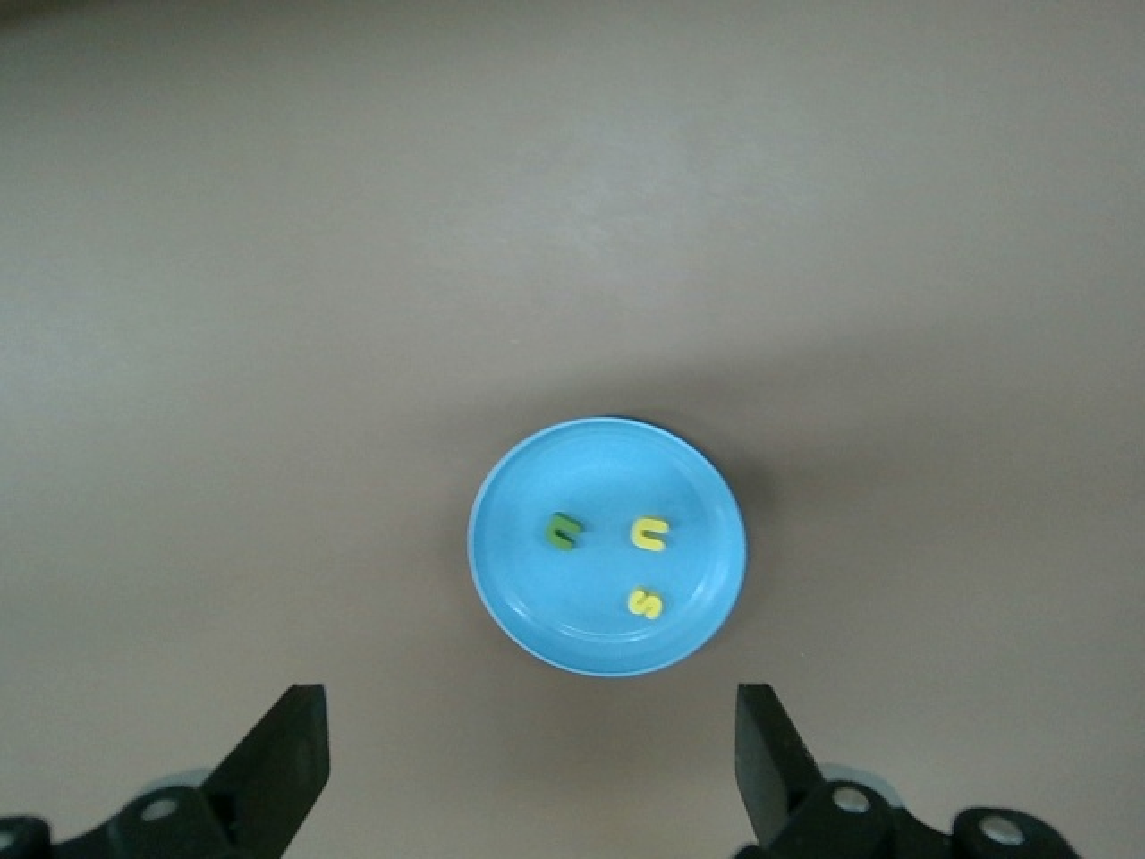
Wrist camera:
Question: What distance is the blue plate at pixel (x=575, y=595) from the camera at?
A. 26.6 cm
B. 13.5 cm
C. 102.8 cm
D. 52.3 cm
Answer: D

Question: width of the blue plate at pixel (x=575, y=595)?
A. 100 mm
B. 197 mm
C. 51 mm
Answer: B

